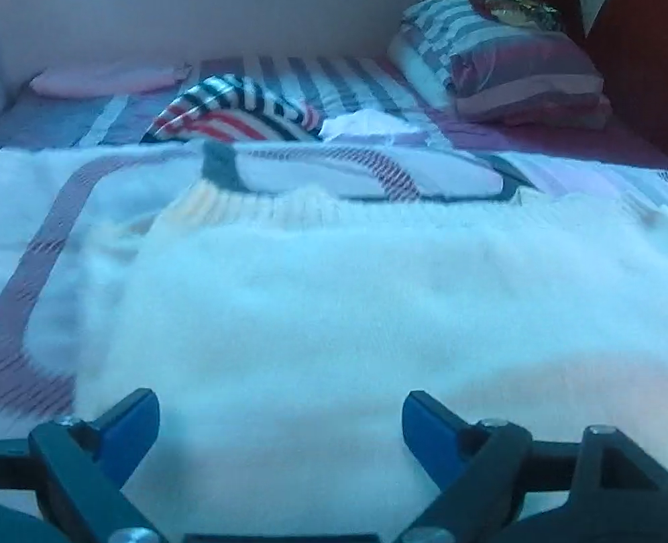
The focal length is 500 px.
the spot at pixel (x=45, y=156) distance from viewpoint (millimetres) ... 365
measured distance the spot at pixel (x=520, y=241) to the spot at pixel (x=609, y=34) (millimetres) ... 1495
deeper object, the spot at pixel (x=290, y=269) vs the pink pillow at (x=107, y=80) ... pink pillow at (x=107, y=80)
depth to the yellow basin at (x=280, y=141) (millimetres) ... No yellow basin in view.
